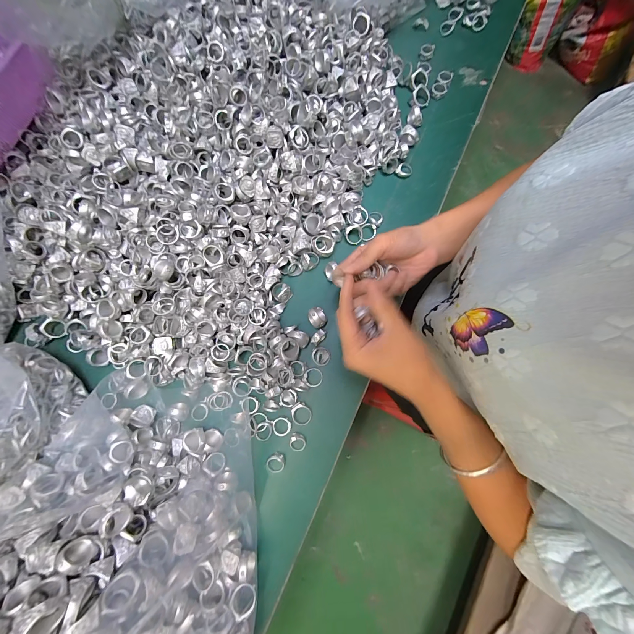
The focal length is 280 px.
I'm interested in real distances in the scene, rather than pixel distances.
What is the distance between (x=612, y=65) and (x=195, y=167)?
1.970m

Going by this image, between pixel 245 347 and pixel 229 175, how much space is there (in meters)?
0.230

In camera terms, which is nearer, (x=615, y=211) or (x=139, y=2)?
(x=615, y=211)

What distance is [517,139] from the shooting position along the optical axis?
1488 millimetres

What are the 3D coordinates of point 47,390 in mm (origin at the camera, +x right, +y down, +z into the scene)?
(-314, 85, 324)

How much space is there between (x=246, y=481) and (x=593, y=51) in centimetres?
207.8

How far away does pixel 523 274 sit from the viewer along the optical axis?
0.647ft

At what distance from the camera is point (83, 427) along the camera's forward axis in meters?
0.341

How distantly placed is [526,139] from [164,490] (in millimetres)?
2102

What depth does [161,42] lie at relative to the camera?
0.374 metres

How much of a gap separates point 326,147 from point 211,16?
25.8 cm

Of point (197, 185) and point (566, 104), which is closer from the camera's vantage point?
point (197, 185)

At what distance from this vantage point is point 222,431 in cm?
35.0

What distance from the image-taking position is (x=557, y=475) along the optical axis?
0.179 m

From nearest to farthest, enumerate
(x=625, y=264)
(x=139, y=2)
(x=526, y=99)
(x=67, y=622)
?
1. (x=625, y=264)
2. (x=67, y=622)
3. (x=139, y=2)
4. (x=526, y=99)

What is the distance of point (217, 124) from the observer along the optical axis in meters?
0.358

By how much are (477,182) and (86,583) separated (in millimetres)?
1693

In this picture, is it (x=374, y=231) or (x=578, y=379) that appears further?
(x=374, y=231)

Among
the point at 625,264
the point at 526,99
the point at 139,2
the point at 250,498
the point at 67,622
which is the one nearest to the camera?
the point at 625,264

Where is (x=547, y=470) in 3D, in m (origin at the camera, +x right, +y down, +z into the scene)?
(0.154, 0.103, 0.186)

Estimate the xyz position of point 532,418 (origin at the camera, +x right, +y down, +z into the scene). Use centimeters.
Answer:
(14.4, 6.8, 18.5)

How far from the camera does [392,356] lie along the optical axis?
9.29 inches

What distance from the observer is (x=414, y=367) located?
233 millimetres
